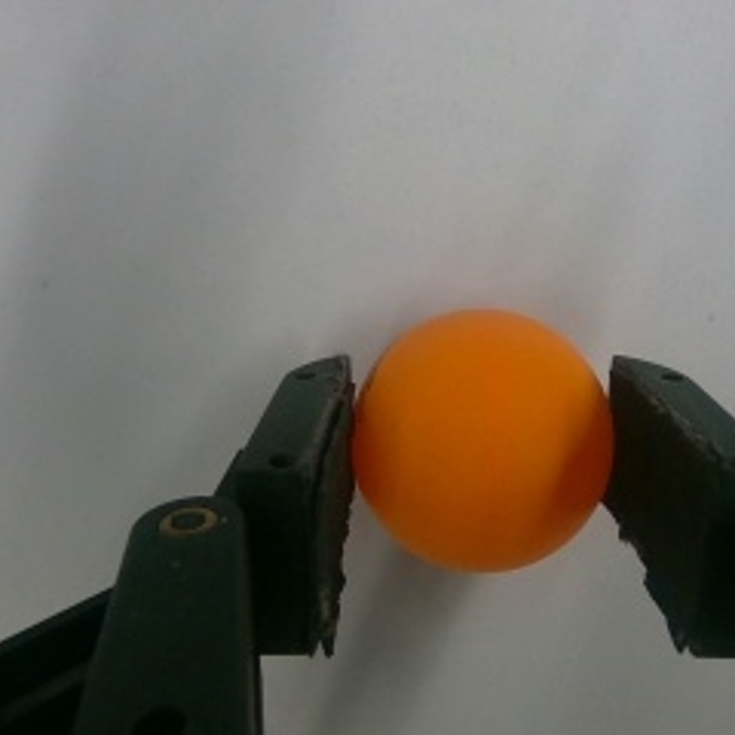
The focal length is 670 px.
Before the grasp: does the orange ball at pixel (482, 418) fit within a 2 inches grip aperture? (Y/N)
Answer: Y.
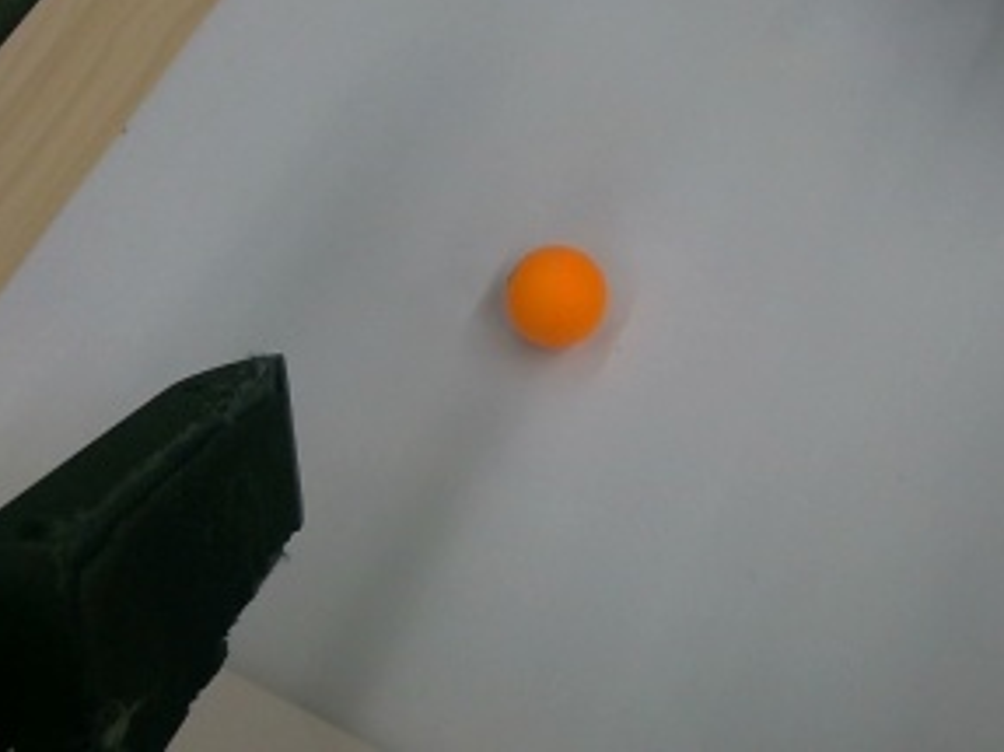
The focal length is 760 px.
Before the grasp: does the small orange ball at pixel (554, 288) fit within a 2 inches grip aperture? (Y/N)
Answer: Y.
